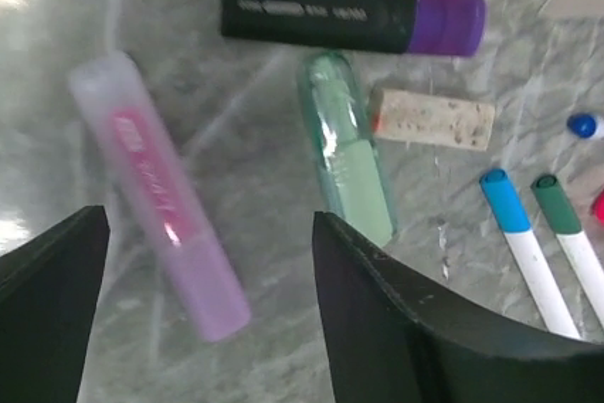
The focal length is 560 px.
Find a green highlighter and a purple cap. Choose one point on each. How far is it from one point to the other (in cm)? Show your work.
Green highlighter: at (349, 152), depth ≈ 22.3 cm
Purple cap: at (448, 21), depth ≈ 21.5 cm
Gap in the image plane ≈ 6.3 cm
Depth gap = 22.3 - 21.5 = 0.8 cm
Distance = √(gap in the image plane² + depth gap²) = √(6.3² + 0.8²) = 6.4 cm
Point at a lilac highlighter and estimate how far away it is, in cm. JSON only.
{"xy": [126, 131], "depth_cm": 19.5}
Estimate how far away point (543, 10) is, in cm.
24.4
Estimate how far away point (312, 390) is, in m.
0.259
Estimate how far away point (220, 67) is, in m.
0.213
